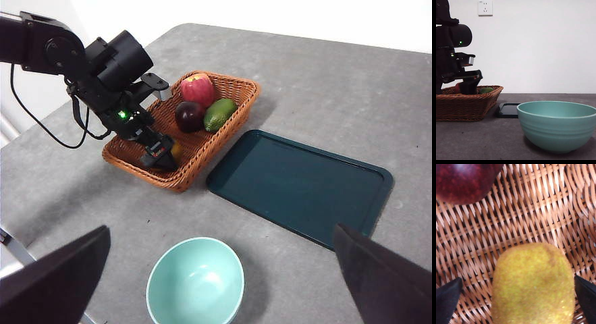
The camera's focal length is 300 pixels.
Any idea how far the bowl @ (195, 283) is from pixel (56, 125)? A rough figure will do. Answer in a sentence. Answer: I'd say 56 cm.
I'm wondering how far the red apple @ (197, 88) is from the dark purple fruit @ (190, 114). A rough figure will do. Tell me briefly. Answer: 7 cm
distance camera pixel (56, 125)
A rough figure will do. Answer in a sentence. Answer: Pixel (56, 125) sits about 75 cm away.
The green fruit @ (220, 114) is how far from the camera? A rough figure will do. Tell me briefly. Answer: Close to 57 cm.
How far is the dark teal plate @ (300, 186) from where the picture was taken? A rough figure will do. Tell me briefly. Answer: Around 49 cm.
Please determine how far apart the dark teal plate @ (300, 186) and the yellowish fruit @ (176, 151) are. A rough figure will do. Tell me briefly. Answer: About 22 cm, straight-line.
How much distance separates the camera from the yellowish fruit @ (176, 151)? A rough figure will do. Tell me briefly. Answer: Looks like 55 cm.
